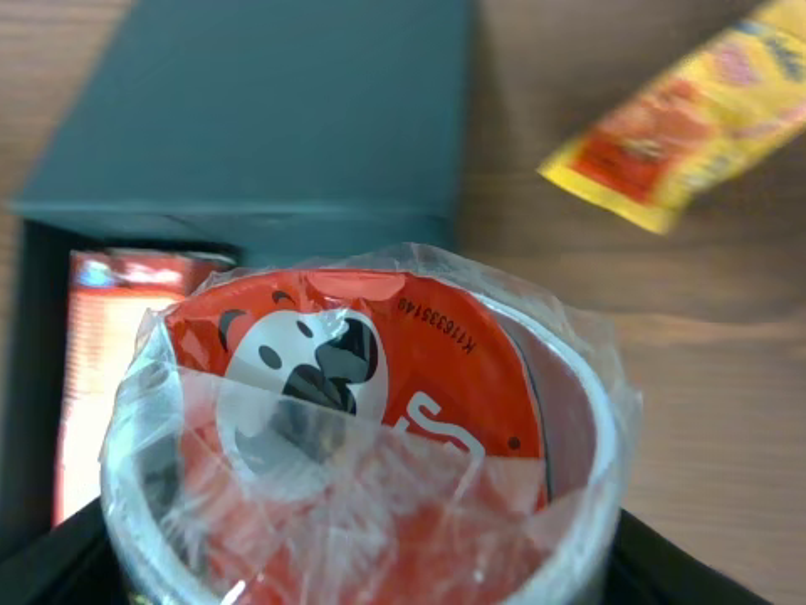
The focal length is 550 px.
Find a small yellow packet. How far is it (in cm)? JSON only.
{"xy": [788, 66], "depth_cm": 22.4}
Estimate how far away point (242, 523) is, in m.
0.06
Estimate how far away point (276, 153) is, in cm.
23.3
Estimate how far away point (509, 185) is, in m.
0.27
